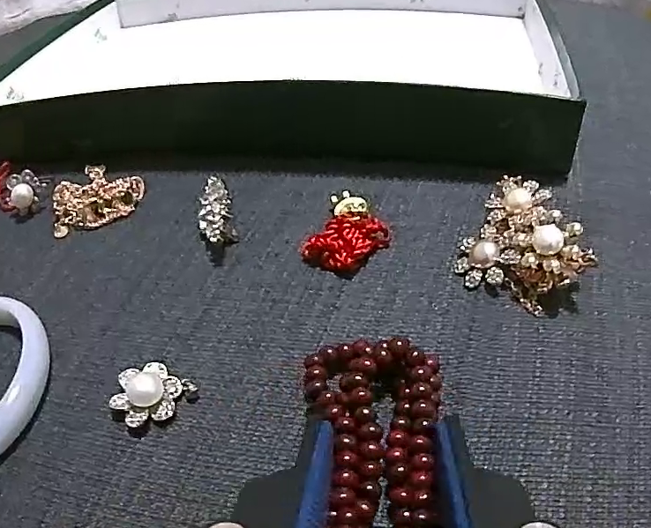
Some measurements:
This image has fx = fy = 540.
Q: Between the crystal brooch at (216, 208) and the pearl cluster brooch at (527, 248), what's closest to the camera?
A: It looks like the pearl cluster brooch is nearer.
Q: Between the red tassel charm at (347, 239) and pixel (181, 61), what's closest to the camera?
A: It looks like the red tassel charm at (347, 239) is nearer.
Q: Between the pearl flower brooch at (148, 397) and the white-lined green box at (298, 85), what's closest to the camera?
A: It looks like the pearl flower brooch is nearer.
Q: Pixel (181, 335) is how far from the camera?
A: 16.1 cm from the camera.
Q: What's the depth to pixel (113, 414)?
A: Looks like 14.2 cm.
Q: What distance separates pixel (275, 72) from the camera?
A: It's 29.3 cm away.
